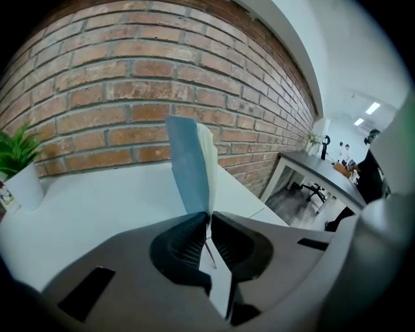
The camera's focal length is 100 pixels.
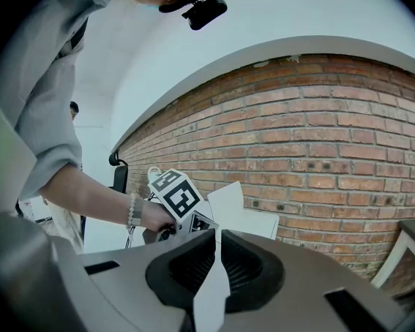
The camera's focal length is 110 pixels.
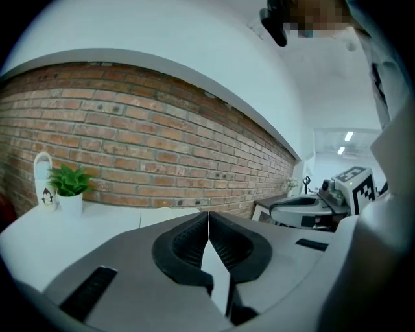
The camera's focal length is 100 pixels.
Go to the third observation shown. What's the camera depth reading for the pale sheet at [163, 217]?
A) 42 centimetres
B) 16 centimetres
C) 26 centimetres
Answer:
A)
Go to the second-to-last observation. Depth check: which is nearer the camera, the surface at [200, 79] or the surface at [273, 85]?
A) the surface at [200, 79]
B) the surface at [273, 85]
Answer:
B)
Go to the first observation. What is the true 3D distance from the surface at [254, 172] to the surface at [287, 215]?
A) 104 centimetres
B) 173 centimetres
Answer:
A)
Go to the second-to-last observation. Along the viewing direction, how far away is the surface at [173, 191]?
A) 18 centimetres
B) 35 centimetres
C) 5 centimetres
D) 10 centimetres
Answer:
A)
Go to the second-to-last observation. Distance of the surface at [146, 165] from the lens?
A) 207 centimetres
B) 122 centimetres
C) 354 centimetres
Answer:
B)
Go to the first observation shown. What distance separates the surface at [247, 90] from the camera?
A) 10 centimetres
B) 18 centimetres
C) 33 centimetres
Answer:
C)
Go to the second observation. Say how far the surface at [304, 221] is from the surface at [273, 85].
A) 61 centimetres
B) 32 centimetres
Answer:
A)
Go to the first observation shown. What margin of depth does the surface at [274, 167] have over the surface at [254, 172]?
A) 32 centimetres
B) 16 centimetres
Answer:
B)
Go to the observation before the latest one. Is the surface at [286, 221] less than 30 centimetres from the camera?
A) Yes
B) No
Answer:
B)
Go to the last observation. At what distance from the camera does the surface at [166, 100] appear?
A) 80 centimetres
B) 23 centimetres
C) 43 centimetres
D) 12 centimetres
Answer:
C)
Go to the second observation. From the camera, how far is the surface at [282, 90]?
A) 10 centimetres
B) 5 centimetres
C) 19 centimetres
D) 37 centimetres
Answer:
D)
